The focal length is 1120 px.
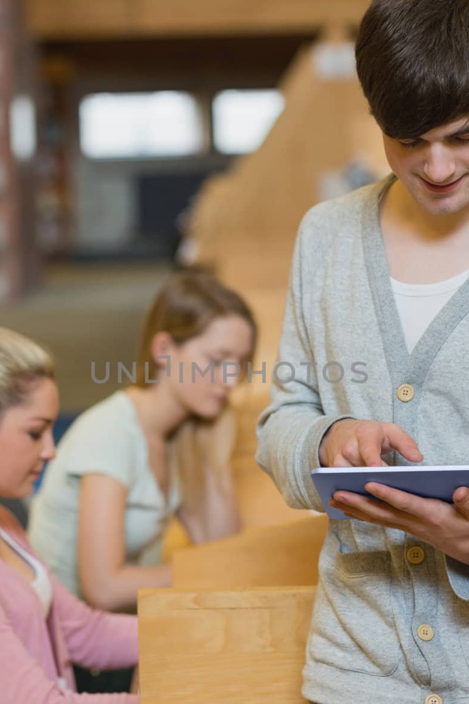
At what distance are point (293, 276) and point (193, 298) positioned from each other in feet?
2.89

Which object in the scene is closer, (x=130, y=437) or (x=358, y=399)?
(x=358, y=399)

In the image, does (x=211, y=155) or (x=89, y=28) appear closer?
(x=89, y=28)

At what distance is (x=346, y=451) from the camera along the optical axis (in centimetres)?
108

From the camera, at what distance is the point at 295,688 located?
1395 millimetres

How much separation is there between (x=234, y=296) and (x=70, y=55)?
1028 centimetres

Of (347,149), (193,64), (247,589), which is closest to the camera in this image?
(247,589)

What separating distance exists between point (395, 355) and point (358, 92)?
4.98 meters

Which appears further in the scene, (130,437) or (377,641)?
(130,437)

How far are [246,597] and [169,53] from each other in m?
12.0

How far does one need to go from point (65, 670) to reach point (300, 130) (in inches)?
196

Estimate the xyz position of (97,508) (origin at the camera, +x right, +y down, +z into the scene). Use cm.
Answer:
(-25, 29, 203)

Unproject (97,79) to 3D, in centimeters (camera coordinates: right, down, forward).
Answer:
(-189, -376, 1545)

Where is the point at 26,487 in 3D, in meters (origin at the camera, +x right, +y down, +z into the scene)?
(-0.30, 0.19, 1.59)

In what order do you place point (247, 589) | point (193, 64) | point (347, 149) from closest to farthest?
point (247, 589), point (347, 149), point (193, 64)

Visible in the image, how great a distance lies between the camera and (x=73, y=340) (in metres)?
6.79

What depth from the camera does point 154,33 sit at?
9.95 metres

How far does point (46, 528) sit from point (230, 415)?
17.7 inches

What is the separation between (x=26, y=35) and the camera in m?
9.90

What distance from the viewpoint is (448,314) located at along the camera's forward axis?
1.16m

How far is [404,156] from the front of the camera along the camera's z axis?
1.12m

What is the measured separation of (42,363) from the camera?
1.61m

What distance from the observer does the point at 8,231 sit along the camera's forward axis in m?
9.54
